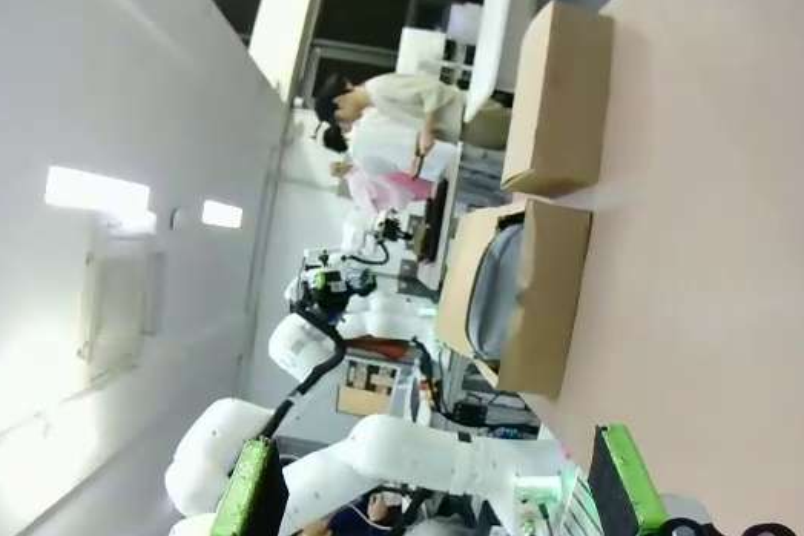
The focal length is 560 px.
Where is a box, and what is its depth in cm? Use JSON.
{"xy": [530, 367], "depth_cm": 68.3}
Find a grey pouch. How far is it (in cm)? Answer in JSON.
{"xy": [496, 283], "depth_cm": 78.5}
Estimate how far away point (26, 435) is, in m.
2.063
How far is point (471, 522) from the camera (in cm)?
279.8
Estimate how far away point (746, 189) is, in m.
0.351
